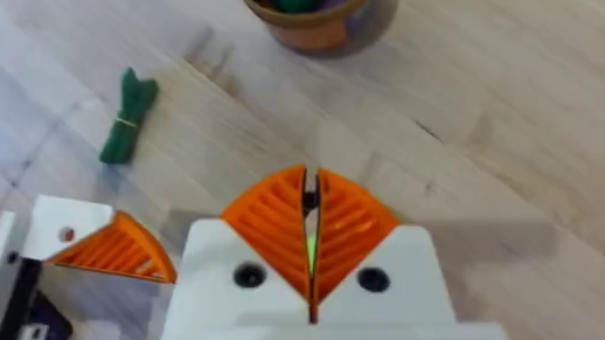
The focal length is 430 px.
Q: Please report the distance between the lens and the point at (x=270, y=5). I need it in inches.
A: 15.9 inches.
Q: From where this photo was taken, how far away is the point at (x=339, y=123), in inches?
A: The depth is 16.7 inches.
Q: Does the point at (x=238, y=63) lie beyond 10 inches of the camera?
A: yep
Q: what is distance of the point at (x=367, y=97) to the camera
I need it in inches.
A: Roughly 16.6 inches.
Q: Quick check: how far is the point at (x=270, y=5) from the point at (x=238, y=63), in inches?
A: I'd say 2.9 inches.
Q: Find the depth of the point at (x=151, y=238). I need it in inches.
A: Roughly 10.8 inches from the viewpoint.
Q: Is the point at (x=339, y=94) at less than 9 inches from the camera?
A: nope
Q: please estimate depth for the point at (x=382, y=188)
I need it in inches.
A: Its depth is about 16.2 inches.
